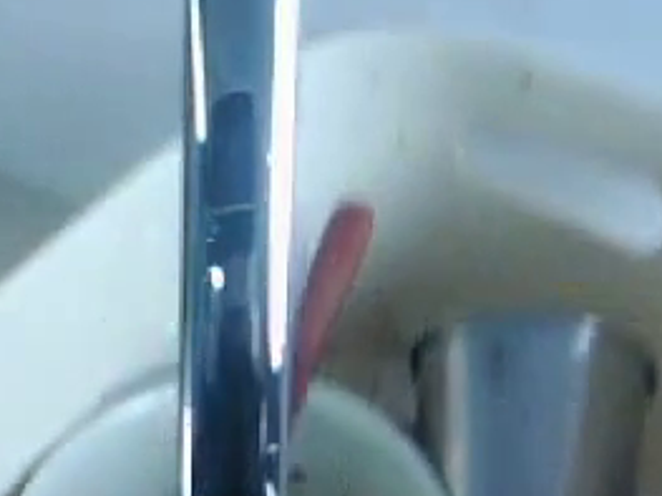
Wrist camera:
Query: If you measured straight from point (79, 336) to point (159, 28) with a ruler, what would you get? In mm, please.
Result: 170
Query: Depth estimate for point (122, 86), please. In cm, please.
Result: 51.9
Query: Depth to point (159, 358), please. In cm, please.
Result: 40.1
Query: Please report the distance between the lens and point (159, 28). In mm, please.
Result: 489
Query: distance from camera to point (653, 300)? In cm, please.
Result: 42.6
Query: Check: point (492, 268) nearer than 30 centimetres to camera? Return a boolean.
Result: false
